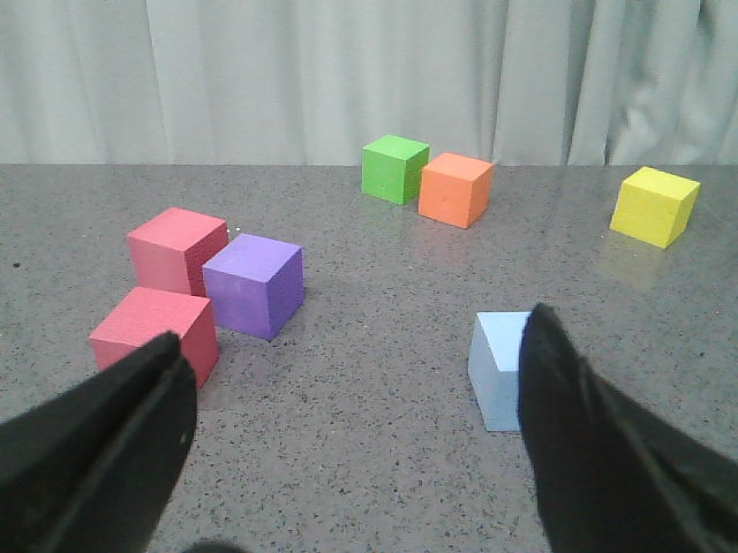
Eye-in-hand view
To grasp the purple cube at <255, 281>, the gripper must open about 9.3cm.
